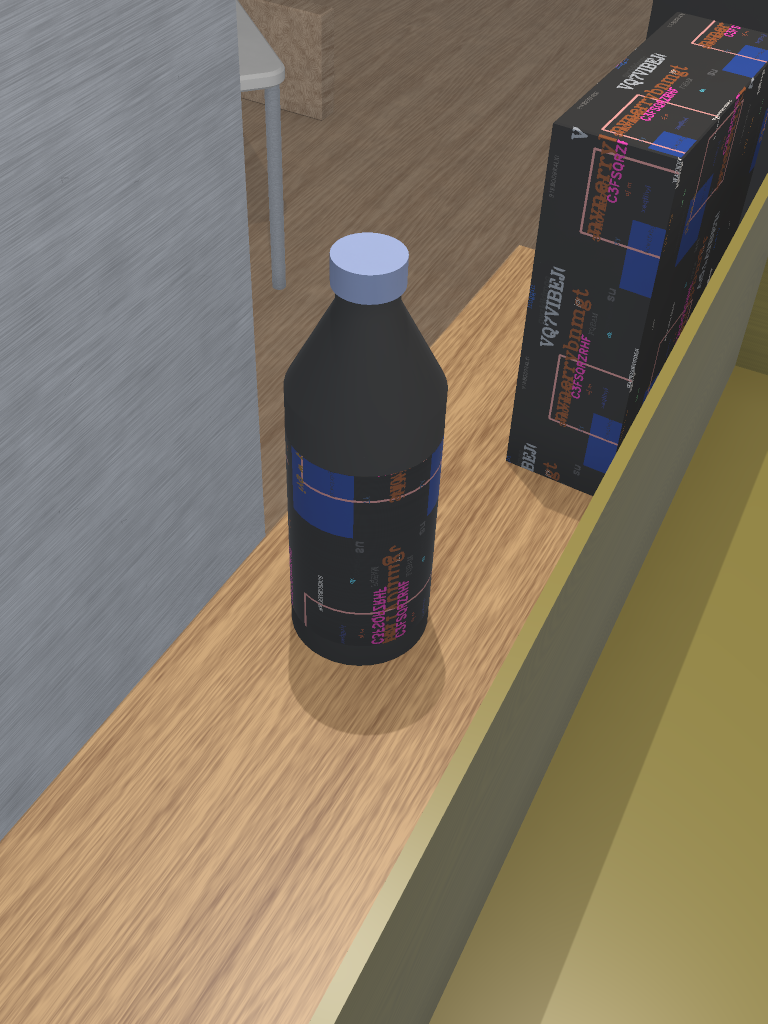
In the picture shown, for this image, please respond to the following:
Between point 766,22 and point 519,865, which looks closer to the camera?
point 519,865

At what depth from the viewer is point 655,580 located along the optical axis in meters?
0.606

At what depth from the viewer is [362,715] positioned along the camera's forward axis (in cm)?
54.3

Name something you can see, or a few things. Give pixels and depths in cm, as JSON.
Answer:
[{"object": "box", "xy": [632, 236], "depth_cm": 54.3}]

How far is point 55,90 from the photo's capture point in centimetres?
71.1

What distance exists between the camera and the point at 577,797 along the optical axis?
0.512 m

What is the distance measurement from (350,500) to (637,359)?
7.26 inches

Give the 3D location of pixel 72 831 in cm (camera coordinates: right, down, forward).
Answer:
(-13.2, 13.5, 49.6)

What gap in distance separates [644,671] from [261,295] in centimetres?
194.5

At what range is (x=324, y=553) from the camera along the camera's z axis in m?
0.515

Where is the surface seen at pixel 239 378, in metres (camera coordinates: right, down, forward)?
(-0.130, -0.120, 1.053)

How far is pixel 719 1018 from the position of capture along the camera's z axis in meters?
0.445

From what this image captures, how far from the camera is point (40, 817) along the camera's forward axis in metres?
0.500

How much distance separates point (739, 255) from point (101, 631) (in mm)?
648

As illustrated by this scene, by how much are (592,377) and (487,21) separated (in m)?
3.167

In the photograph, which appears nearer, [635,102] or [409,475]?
[409,475]

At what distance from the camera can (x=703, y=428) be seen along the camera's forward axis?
0.679 metres

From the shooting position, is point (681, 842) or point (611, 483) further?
point (681, 842)
